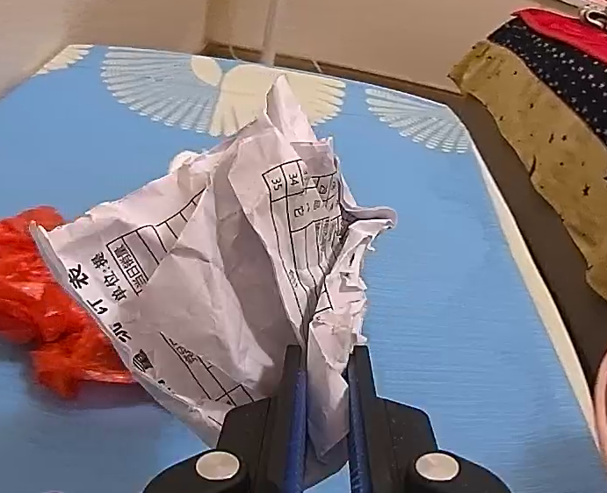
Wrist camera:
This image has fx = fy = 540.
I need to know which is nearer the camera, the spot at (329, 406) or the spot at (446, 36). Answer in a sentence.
That's the spot at (329, 406).

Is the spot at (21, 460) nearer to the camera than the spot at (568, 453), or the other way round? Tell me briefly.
The spot at (21, 460), by the look of it.

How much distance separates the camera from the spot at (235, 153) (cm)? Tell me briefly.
Estimated at 12.5 centimetres.

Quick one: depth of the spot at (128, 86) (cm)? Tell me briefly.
Roughly 50.6 centimetres.

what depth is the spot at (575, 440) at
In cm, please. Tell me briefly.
Depth: 23.4 centimetres.

